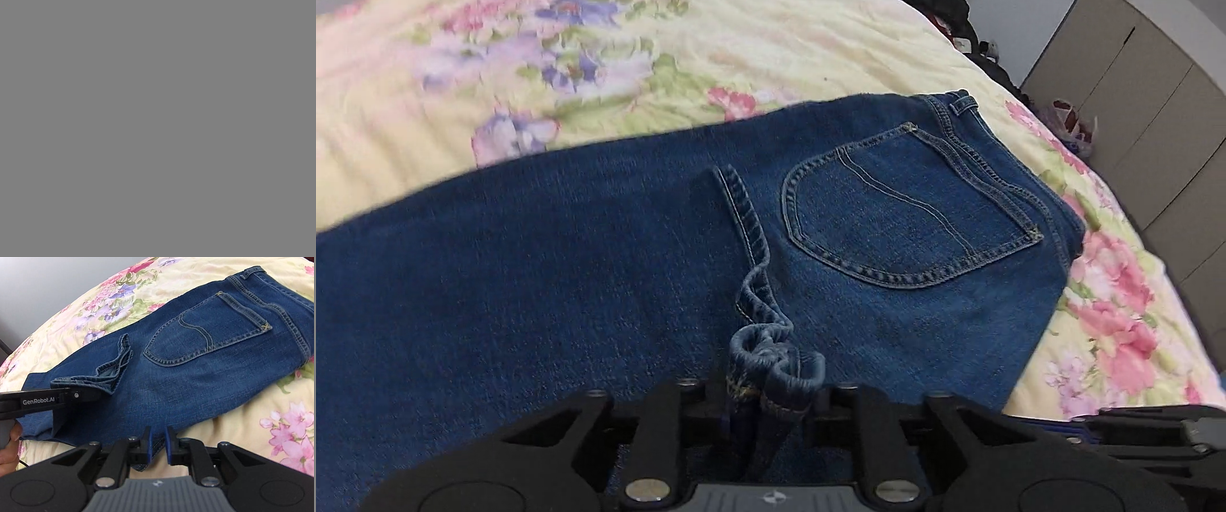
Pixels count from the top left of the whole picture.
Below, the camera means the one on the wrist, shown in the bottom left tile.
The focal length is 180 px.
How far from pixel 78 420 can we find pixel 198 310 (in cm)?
24.5

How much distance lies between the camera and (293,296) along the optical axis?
165mm

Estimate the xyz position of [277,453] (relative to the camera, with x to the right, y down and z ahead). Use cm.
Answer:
(11.1, 6.3, 12.8)

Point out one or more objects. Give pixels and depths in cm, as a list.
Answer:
- jeans [208,376]: 19.2 cm

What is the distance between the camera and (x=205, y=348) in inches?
8.14

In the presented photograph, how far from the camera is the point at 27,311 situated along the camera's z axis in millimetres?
1692

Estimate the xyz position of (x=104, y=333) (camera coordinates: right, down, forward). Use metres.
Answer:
(-0.123, -0.120, 0.396)

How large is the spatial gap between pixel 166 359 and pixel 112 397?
0.088 meters

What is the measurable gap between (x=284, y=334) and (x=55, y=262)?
206.9 cm

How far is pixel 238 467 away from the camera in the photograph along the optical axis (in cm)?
6.2

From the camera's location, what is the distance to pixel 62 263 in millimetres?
1346

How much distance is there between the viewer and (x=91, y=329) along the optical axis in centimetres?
44.0

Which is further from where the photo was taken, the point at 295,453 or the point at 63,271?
the point at 63,271

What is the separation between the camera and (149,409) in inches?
8.16

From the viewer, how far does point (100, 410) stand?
0.769ft

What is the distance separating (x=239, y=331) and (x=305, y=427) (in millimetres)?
133

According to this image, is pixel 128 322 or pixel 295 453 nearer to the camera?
pixel 295 453

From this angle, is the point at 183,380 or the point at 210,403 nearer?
the point at 210,403
